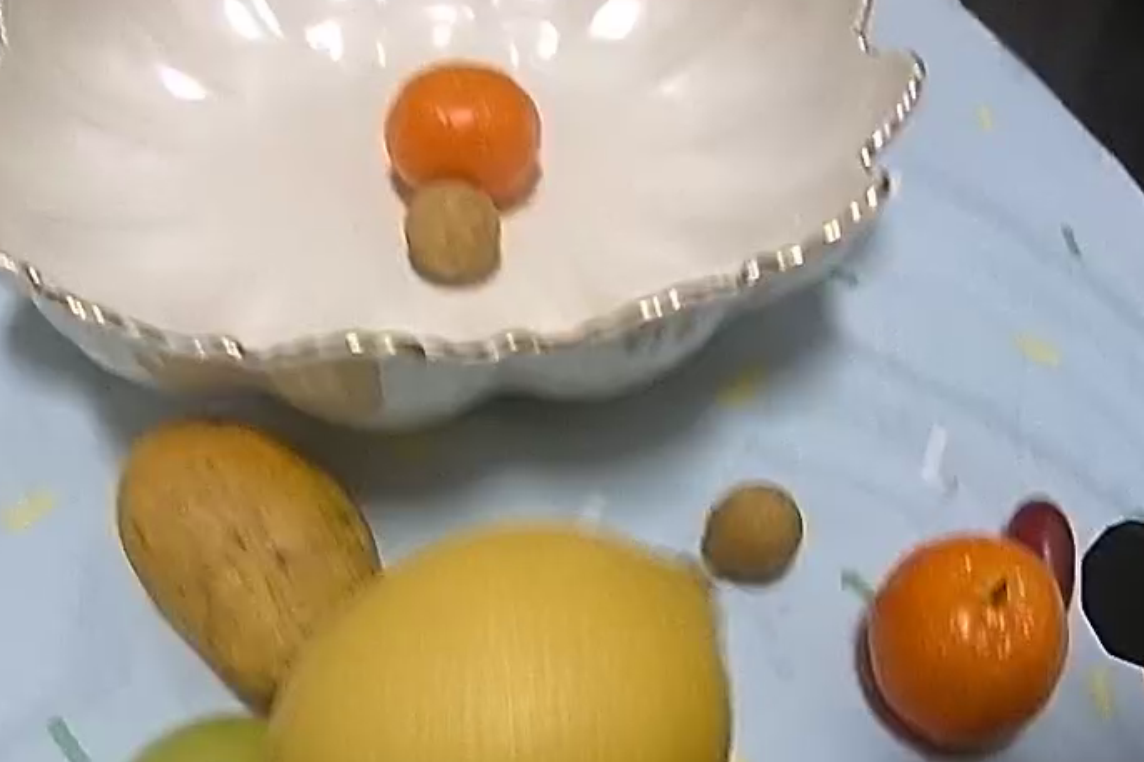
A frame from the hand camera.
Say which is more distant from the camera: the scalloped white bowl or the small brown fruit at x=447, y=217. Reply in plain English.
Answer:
Probably the scalloped white bowl.
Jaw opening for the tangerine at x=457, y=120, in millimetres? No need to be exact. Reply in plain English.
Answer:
44 millimeters or so.
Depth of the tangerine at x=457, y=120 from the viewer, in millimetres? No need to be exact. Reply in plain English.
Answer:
Estimated at 270 millimeters.
